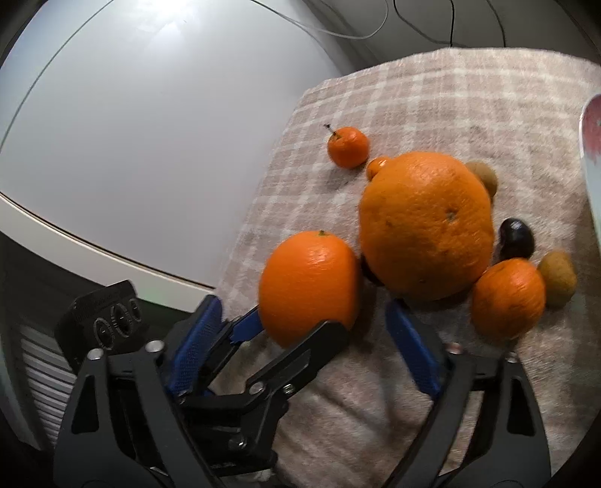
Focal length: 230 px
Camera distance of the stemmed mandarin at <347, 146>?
It's about 17.7 centimetres away.
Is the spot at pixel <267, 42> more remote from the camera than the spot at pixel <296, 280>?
yes
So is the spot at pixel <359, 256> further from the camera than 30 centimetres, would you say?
no
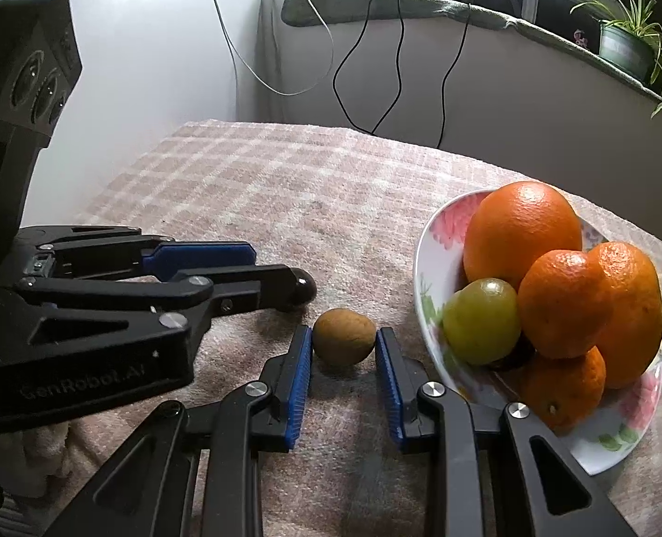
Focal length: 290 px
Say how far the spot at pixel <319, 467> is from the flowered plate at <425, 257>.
Roughly 10.3 centimetres.
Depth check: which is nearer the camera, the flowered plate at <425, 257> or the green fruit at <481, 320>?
The green fruit is closer to the camera.
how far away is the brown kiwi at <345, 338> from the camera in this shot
About 11.2 centimetres.
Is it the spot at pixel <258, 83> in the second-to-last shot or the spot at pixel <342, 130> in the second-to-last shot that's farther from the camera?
The spot at pixel <258, 83> in the second-to-last shot is deeper.
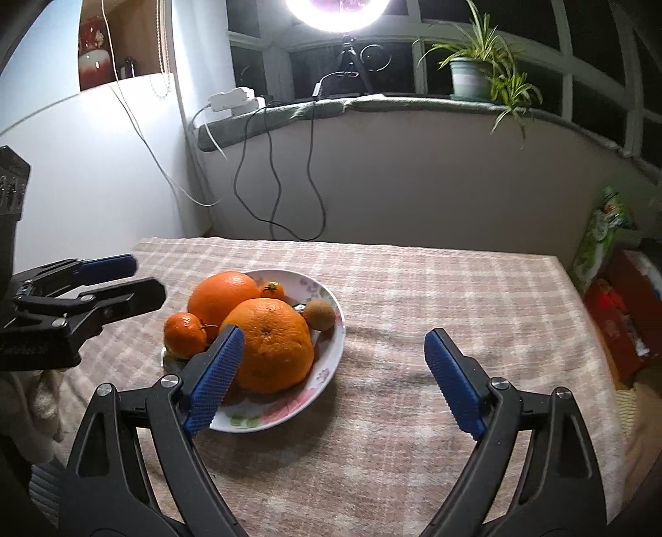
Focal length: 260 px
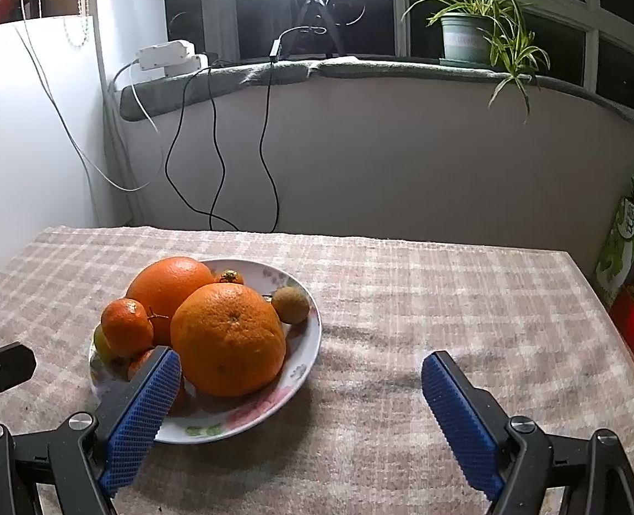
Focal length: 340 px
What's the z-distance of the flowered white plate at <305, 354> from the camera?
It's roughly 21.3 centimetres from the lens.
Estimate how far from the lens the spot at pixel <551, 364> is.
Depth: 21.8 centimetres.
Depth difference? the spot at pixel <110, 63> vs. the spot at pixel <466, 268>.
That's about 23.4 centimetres.
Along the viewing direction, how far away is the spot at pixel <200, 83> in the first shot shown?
About 24.5 centimetres from the camera.
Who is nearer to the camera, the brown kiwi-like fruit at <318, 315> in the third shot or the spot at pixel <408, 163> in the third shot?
The brown kiwi-like fruit at <318, 315> in the third shot is nearer.
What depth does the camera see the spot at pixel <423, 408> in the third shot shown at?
It's about 16.6 centimetres away.
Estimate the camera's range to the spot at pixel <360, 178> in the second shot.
Around 22.6 centimetres.
